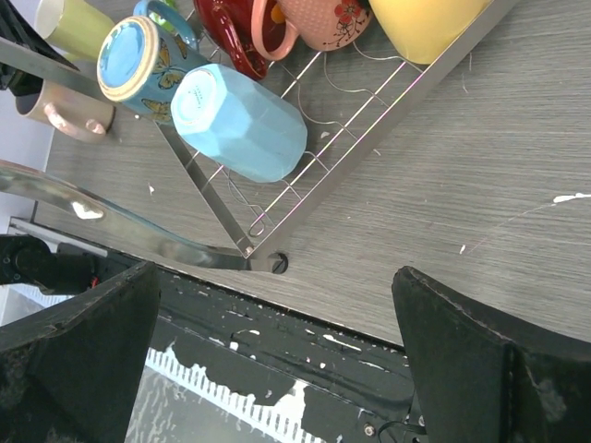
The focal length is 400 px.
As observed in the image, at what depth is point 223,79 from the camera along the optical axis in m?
0.307

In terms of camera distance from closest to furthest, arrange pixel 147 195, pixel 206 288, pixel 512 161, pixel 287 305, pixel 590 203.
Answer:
1. pixel 590 203
2. pixel 512 161
3. pixel 287 305
4. pixel 206 288
5. pixel 147 195

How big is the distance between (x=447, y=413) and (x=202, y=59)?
1.314ft

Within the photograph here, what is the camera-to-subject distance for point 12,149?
0.761m

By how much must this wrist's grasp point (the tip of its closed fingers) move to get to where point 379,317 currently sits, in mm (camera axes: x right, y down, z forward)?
(87, 71, 230)

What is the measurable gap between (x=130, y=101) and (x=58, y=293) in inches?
13.25

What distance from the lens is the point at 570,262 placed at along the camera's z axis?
0.309 meters

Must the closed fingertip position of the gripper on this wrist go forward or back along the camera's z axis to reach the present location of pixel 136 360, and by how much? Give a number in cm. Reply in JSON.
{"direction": "back", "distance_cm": 2.5}

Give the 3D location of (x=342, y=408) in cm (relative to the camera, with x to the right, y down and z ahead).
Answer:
(4.4, 17.9, 38.0)

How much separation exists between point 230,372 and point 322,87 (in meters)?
0.335

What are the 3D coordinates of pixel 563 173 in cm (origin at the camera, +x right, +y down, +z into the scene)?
(21.2, -3.7, 31.9)

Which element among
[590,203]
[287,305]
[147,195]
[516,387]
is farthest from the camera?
[147,195]

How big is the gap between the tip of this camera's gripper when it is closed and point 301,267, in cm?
28.2

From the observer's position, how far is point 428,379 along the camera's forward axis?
0.116 metres

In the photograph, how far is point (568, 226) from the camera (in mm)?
313

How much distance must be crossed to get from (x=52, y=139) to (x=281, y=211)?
60.9cm

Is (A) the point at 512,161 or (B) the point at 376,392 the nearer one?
(A) the point at 512,161

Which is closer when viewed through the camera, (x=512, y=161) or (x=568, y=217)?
(x=568, y=217)

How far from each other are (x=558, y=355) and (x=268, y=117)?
299 millimetres

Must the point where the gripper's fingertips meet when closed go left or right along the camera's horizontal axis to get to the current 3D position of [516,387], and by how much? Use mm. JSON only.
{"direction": "right", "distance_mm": 47}

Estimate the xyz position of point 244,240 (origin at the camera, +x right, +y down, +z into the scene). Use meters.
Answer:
(-0.052, 0.019, 0.405)

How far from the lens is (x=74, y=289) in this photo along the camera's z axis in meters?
0.567

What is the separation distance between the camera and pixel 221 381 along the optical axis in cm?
45.6

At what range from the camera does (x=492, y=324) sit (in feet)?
0.293

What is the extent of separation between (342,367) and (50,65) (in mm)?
422

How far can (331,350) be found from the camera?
39.8 centimetres

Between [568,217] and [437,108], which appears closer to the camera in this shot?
[568,217]
